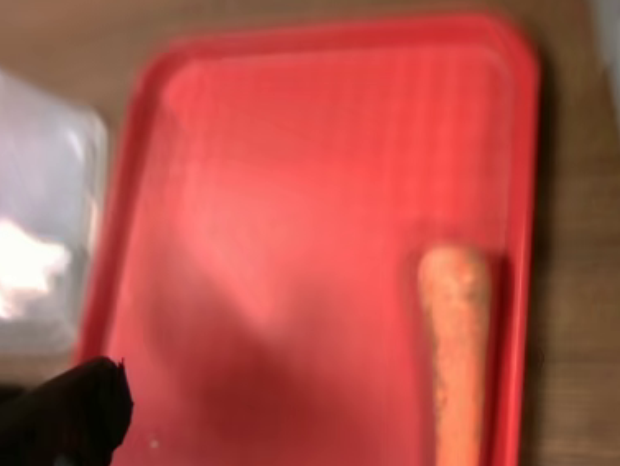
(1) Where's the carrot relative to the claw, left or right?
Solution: right
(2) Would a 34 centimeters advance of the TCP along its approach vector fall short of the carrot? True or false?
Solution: false
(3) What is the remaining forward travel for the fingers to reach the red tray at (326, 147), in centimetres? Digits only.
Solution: 26.3
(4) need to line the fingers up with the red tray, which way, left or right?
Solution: left
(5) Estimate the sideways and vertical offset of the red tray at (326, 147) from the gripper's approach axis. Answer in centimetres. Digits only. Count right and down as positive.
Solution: -3.4, 5.1
